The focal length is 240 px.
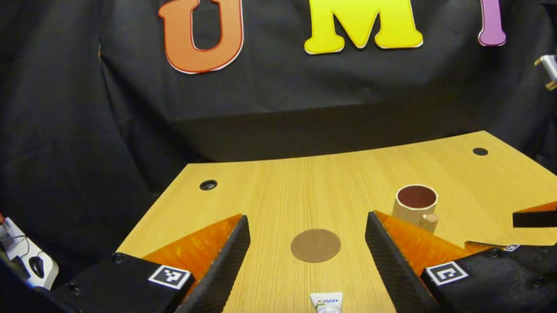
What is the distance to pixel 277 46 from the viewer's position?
0.547m

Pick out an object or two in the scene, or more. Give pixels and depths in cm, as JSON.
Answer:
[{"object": "wooden desktop", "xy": [297, 183], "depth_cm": 51.6}, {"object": "round brown coaster", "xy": [315, 245], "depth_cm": 35.2}, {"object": "beige cup", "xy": [416, 205], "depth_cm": 30.9}]

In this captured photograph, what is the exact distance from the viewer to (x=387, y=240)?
4.20 inches

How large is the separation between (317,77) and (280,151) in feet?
0.819

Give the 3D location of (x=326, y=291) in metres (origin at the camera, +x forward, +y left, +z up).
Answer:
(0.274, -0.056, -0.216)

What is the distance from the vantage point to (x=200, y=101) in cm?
61.7

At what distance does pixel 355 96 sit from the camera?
0.576m

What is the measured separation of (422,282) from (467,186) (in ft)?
1.572

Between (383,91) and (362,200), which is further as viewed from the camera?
(383,91)

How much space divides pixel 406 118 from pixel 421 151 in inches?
5.07

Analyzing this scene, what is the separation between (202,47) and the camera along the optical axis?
0.570 meters

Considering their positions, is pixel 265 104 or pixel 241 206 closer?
pixel 241 206

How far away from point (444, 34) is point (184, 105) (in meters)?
0.782

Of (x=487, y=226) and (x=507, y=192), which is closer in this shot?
(x=487, y=226)

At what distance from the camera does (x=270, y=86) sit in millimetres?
585

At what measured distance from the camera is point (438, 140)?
22.49 inches

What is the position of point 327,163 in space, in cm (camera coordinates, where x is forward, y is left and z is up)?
(56.5, -11.8, -2.2)

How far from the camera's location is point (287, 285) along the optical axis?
29.6 centimetres
